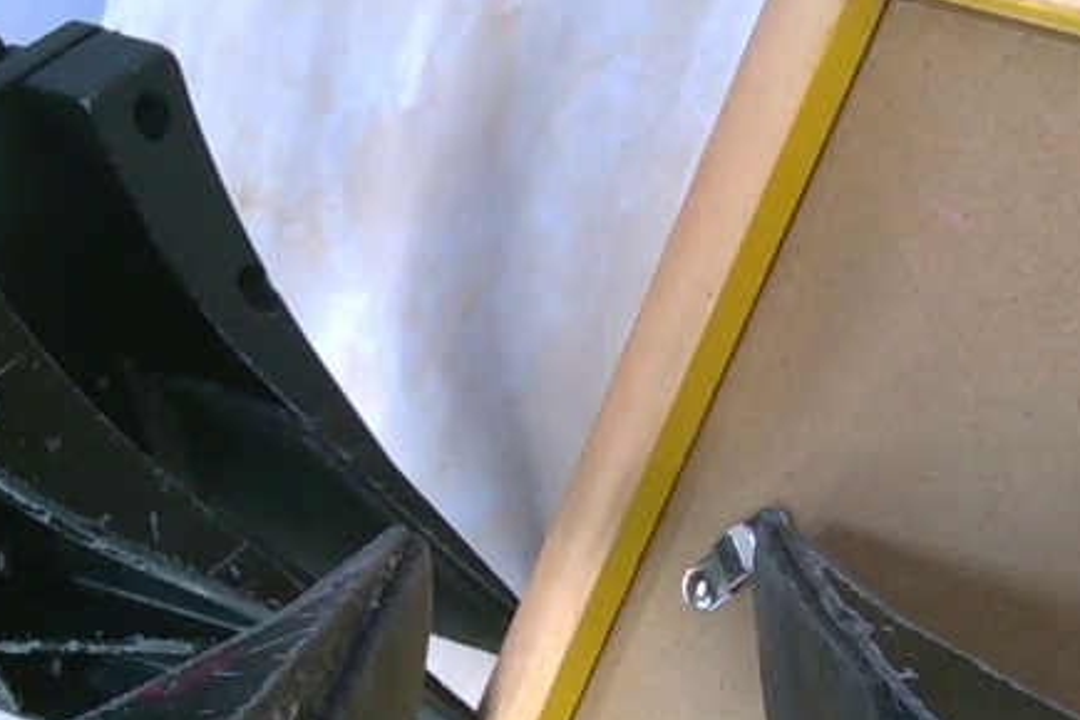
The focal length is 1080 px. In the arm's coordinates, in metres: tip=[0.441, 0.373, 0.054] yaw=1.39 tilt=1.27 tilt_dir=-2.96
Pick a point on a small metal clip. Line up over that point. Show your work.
Small metal clip: at (716, 572)
Going straight down, the gripper lands at: (707, 558)
Gap right in the picture ≈ 0.002 m
Gap up in the picture ≈ -0.003 m
Picture right, in the arm's axes = (cos(yaw), sin(yaw)) = (cos(1.39), sin(1.39)) = (0.180, 0.984)
Picture up, in the arm's axes = (-sin(yaw), cos(yaw)) = (-0.984, 0.180)
Move = gap right × picture right + gap up × picture up = 0.002 × (0.180, 0.984) + (-0.003) × (-0.984, 0.180) = (0.003, 0.001) m
New position = tip + move = (0.441, 0.373) + (0.003, 0.001) = (0.444, 0.374) m
Distance to move = √(0.003² + 0.001²) = 0.003 m
Lined up before moving (within 0.02 m)? 0.003 < 0.02, so yes
